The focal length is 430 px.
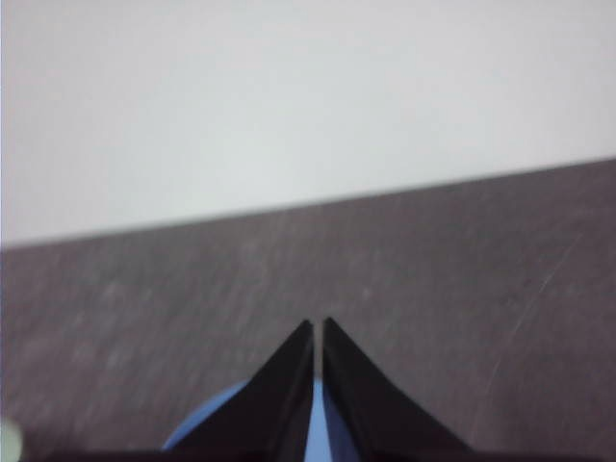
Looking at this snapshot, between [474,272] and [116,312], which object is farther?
[116,312]

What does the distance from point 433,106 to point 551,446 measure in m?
0.504

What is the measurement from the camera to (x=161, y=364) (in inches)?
20.56

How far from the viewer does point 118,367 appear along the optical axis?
0.534m

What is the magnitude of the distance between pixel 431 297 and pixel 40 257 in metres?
0.738

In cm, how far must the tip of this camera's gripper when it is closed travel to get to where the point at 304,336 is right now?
1.5

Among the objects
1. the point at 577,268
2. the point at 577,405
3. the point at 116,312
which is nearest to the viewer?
the point at 577,405

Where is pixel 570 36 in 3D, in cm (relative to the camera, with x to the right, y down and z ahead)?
(36.5, -27.8, 62.4)

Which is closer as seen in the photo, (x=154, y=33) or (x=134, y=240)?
(x=154, y=33)

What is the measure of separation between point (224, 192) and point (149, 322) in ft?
0.956

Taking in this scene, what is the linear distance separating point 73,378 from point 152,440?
0.168 metres

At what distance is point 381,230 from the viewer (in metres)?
0.673

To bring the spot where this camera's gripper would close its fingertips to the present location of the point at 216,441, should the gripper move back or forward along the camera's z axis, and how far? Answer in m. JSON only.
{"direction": "back", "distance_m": 0.055}

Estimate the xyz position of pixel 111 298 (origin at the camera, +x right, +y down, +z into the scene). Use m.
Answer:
(-0.312, 0.106, 0.666)

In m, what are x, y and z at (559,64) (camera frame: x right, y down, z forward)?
(0.361, -0.244, 0.645)

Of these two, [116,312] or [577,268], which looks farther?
[116,312]

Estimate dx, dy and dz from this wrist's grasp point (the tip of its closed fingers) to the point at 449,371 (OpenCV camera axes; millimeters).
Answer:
(131, 110, 306)

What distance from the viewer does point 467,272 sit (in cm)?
54.8

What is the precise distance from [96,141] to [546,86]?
0.745 metres

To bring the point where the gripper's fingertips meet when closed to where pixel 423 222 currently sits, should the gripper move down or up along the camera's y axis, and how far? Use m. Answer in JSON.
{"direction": "up", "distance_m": 0.040}

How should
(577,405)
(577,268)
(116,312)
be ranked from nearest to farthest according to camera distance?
(577,405) → (577,268) → (116,312)

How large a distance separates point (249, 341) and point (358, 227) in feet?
0.864

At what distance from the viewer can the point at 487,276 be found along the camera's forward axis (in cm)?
53.5

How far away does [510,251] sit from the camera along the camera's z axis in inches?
22.26

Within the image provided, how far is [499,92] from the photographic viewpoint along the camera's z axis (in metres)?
0.672

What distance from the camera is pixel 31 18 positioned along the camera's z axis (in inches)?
26.27

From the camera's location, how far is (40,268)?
0.798 meters
